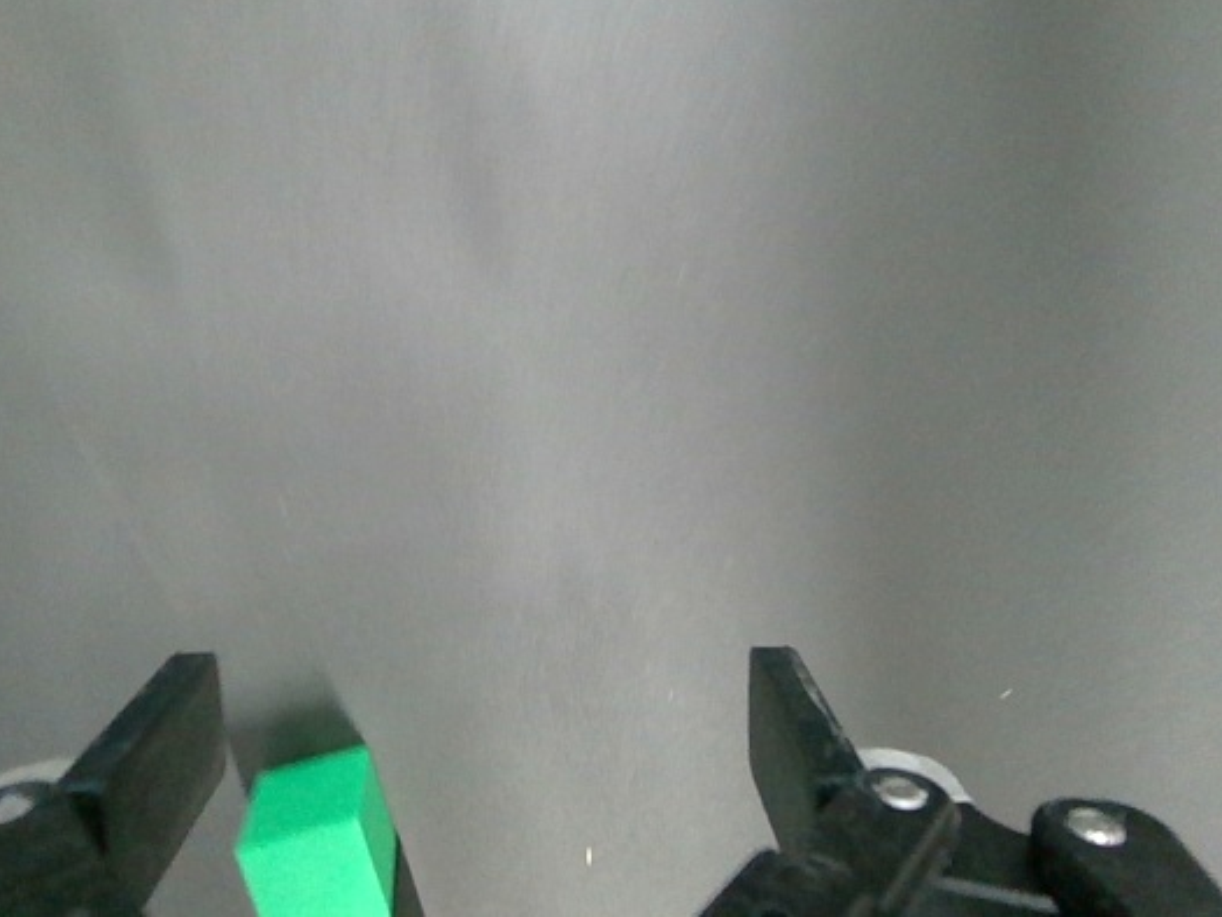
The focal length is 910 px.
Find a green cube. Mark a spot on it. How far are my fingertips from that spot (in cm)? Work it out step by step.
Where the fingertips would meet: at (488, 709), depth: about 16.4 cm
Green cube: at (317, 846), depth: about 25.4 cm
Ahead = object depth - fingertip depth = 25.4 - 16.4 = 9.0 cm
Right of the fingertips: about -5.4 cm
Down from the fingertips: about 7.3 cm
Total distance = sqrt(ahead^2 + right^2 + down^2) = sqrt(9.0^2 + (-5.4)^2 + 7.3^2) = 12.8 cm
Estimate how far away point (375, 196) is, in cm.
25.5
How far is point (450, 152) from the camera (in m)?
0.255
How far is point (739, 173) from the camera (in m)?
0.263
